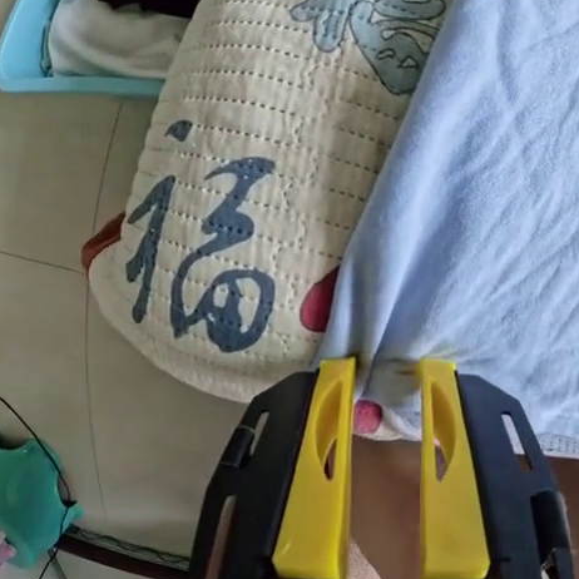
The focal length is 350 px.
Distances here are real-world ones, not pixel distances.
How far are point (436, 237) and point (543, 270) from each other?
0.212 ft

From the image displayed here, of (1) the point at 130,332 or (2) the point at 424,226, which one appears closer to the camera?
(2) the point at 424,226

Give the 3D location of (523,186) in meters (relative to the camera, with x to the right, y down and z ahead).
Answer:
(0.109, -0.056, 0.144)

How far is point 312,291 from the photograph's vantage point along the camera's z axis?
17.2cm

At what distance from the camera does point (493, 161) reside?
14.2cm

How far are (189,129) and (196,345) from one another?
113 mm

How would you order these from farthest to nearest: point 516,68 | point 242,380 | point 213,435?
1. point 213,435
2. point 242,380
3. point 516,68

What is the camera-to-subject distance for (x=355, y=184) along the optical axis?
164 mm

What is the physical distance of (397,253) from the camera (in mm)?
151

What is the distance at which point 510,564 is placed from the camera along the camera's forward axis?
42 millimetres

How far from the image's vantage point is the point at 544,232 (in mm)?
147

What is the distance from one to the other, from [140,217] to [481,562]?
21.5 cm

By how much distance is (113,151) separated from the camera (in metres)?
0.674

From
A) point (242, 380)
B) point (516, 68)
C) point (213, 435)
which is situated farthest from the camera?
point (213, 435)

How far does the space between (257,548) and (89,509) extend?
1.299m

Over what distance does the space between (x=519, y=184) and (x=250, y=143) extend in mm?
130

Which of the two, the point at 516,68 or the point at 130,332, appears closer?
the point at 516,68

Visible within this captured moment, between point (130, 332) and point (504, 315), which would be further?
point (130, 332)

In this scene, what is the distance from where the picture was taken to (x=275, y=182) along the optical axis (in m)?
0.165

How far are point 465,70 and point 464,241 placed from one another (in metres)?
0.082

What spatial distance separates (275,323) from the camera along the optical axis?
0.178m

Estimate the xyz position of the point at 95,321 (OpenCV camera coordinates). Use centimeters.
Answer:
(-45.2, 5.5, 77.0)

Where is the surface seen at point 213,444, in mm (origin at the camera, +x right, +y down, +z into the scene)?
(-200, 365, 809)
